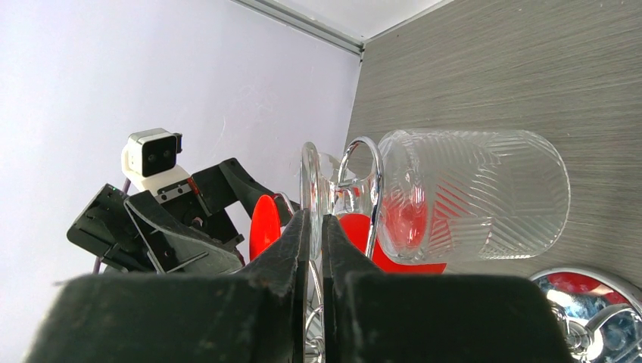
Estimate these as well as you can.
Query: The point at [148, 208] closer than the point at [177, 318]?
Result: no
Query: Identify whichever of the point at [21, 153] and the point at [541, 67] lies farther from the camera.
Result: point at [21, 153]
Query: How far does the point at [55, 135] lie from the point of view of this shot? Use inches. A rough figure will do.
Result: 25
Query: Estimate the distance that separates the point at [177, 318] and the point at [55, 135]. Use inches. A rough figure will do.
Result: 31
